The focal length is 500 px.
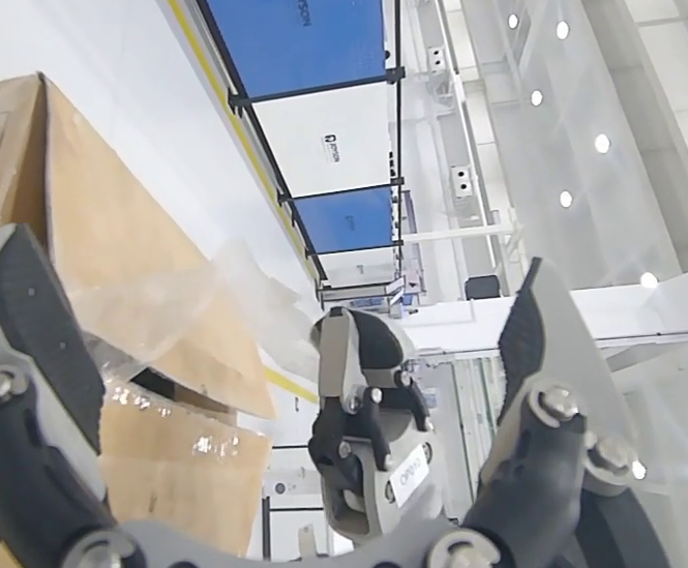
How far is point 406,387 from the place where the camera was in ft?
0.98

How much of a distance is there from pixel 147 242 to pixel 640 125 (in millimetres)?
6684

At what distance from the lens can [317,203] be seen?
4.38 meters

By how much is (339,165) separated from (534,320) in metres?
3.88

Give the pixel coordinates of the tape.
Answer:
[234,284]

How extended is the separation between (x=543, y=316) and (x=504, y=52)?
25.845 feet

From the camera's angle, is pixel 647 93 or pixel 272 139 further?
pixel 647 93

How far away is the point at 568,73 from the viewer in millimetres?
6152

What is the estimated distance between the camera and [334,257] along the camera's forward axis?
541.9 cm

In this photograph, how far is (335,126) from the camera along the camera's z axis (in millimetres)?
3434

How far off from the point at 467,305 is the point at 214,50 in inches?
173.80

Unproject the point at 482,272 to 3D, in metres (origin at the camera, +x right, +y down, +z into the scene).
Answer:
(1.825, -0.163, 6.800)

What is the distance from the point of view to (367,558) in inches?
2.56

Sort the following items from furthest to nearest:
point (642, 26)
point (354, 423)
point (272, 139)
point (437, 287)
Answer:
point (437, 287), point (642, 26), point (272, 139), point (354, 423)

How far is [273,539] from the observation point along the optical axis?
9.978 ft

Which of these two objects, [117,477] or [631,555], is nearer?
[631,555]

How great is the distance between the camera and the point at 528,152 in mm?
6808

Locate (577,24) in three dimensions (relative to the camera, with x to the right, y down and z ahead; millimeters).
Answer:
(2843, -3154, 5975)
